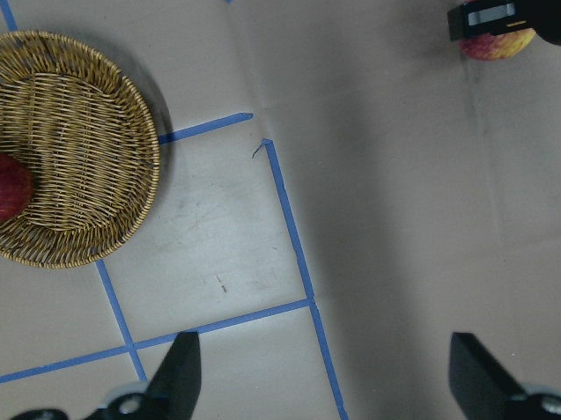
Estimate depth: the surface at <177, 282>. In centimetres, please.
~49.6 cm
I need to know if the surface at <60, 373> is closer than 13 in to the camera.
No
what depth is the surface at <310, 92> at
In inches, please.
~17.9 in
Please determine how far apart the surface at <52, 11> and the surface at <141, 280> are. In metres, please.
~0.315 m
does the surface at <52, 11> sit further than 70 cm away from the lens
No
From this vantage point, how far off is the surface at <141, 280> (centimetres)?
~49.6 cm
